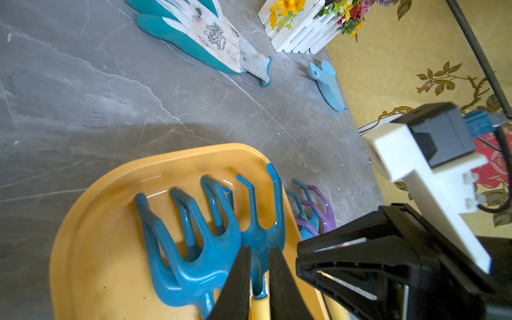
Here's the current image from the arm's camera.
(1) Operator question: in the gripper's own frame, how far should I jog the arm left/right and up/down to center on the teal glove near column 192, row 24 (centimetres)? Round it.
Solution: 9 to the left, 13 up
